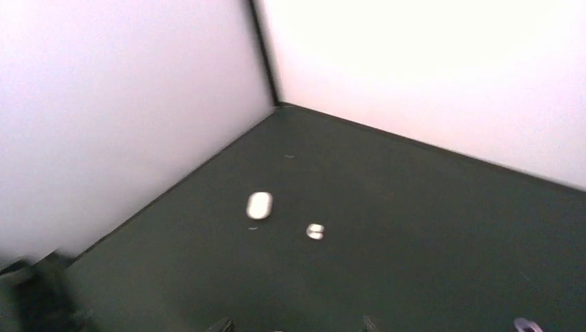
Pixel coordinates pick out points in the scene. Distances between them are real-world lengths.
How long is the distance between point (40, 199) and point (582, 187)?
1.078m

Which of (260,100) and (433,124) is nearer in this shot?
(433,124)

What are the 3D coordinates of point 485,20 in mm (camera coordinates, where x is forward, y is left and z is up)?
(493, -326, 244)

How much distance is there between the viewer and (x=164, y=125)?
2.552 feet

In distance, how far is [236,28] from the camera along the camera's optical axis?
32.65 inches

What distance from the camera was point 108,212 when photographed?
0.750 metres

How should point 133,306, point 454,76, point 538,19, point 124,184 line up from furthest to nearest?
point 124,184
point 454,76
point 133,306
point 538,19

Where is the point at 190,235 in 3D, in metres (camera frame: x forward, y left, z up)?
(0.634, 0.211, -0.146)

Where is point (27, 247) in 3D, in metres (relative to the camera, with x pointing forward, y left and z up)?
(0.646, 0.572, -0.175)

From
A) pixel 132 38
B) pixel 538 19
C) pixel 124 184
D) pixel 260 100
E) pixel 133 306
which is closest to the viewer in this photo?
pixel 538 19

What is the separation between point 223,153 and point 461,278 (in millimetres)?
621

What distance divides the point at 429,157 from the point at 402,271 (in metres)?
0.298

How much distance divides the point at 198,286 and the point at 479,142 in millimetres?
637

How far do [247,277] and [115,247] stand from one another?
324 mm

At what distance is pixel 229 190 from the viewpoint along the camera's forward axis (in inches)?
28.12

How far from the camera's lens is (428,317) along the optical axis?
1.422ft

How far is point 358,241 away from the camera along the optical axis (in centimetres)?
54.6

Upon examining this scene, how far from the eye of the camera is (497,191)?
577 mm

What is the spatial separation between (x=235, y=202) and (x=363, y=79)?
42.8cm

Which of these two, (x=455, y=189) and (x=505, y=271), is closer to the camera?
(x=505, y=271)

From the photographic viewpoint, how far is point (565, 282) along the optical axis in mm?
436

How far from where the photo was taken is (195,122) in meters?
0.844

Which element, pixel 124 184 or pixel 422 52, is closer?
pixel 422 52
